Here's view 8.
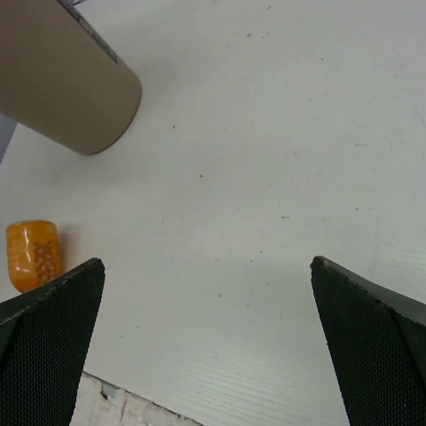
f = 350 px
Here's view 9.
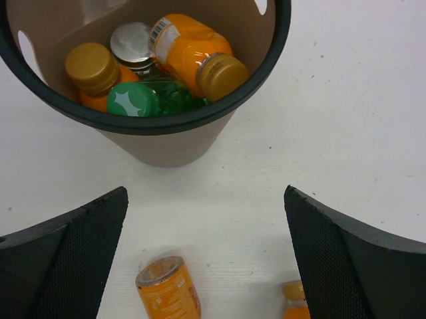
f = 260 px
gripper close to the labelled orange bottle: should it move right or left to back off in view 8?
right

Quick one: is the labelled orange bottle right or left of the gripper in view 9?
left

